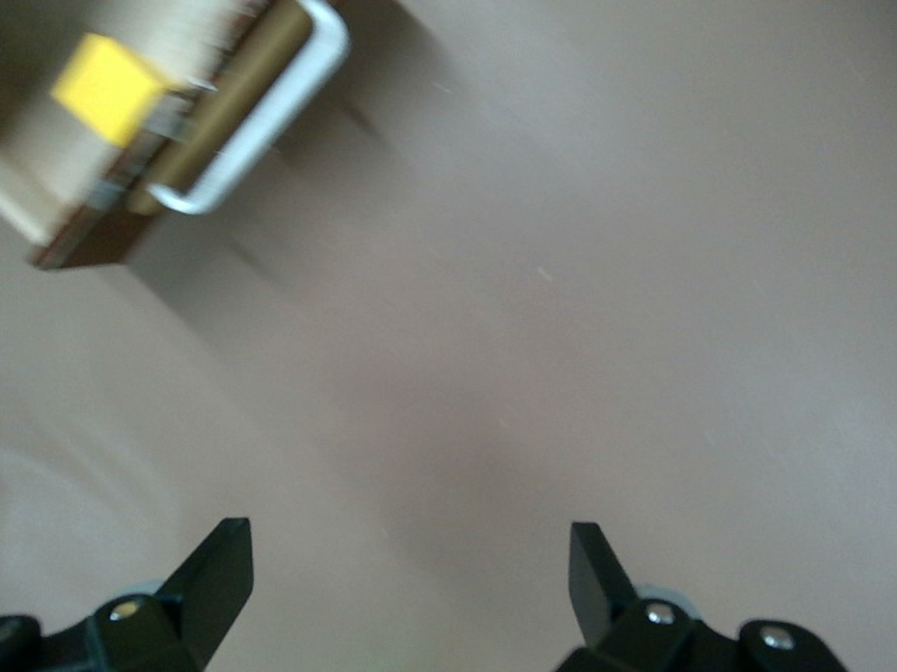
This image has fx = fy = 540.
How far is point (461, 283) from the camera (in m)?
0.508
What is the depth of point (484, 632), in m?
0.566
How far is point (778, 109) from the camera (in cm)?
45.4
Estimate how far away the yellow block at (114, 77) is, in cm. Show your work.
Real span: about 5.4 cm
Edge pixels: (83, 121), (132, 53)
Apparent span = sqrt((132 - 83)^2 + (121 - 53)^2) = 84 px
Distance from the camera = focal length * real span / apparent span = 540 * 5.4 / 84 = 34.7 cm
